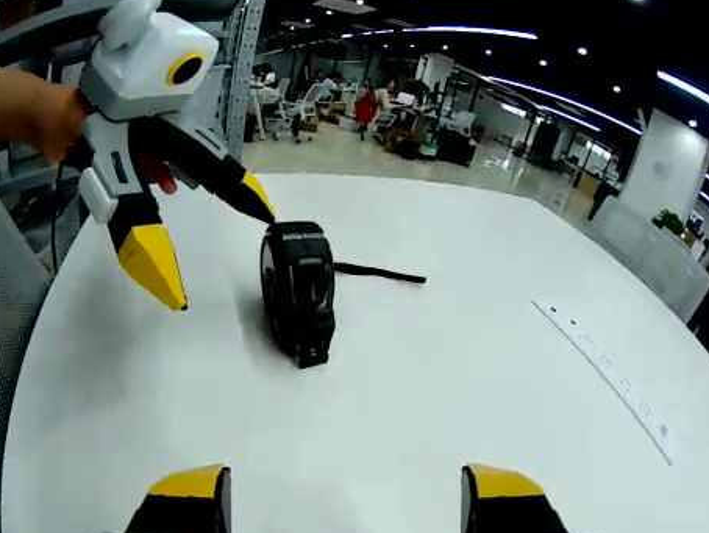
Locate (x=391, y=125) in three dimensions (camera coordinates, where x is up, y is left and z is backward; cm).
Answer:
(216.0, -55.4, -471.3)

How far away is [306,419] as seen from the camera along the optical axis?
198 mm

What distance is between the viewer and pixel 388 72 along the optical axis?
216.12 inches

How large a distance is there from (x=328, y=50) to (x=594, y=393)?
21.972ft

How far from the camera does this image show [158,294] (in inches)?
5.87

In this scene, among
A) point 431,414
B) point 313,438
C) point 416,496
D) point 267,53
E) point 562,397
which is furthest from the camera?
point 267,53

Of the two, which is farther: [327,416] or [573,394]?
[573,394]

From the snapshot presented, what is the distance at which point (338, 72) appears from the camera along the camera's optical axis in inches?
211.68

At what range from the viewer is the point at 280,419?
0.636ft

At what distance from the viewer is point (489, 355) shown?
0.287 meters

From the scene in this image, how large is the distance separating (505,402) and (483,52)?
6.859 m

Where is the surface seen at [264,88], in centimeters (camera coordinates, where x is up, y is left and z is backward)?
(236.8, 113.9, -377.5)

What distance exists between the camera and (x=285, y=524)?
0.135 metres

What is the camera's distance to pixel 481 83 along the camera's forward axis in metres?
5.294

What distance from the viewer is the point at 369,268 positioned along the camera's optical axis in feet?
1.180

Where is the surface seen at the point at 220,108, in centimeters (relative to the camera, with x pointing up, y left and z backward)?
(60.0, 48.2, -105.7)

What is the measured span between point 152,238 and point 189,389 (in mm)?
111

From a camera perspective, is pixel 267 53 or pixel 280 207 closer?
pixel 280 207

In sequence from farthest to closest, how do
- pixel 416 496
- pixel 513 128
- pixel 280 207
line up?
1. pixel 513 128
2. pixel 280 207
3. pixel 416 496

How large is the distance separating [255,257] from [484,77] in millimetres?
6714

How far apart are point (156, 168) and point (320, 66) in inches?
251.72

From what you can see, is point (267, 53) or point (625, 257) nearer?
point (625, 257)

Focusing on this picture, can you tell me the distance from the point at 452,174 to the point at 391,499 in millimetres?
4418
